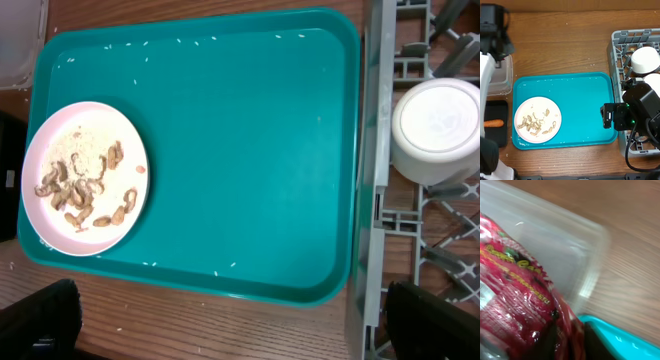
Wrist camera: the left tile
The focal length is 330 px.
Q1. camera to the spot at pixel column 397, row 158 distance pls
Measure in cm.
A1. 24.7

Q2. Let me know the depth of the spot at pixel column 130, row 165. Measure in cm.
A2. 38.0

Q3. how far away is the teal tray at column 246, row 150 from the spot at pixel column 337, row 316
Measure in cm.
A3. 19.0

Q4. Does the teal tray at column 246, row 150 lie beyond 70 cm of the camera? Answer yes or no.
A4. No

